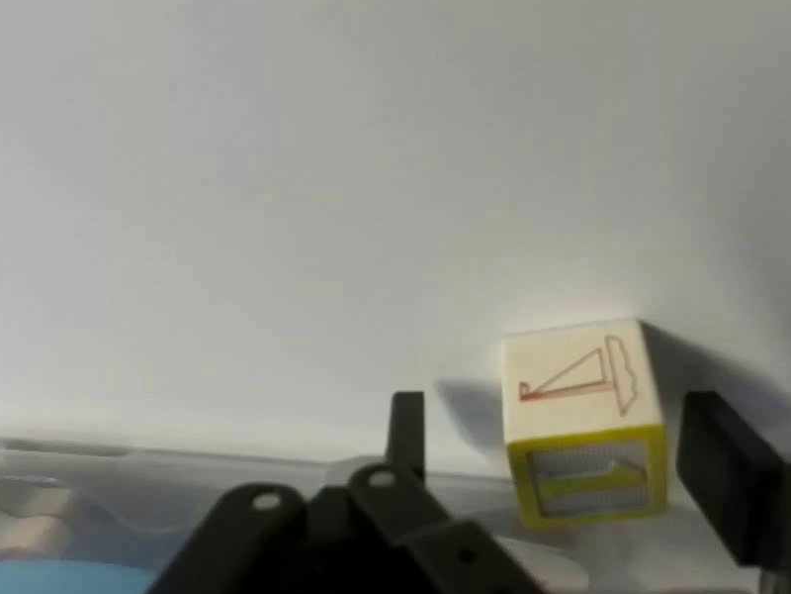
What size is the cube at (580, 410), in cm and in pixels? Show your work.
Physical span ~ 4.2 cm
Edges: (571, 328), (594, 519)
Span in pixels = sqrt((594 - 571)**2 + (519 - 328)**2) = 192 px
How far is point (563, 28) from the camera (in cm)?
11.7
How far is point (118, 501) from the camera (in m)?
0.21
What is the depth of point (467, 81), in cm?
12.4
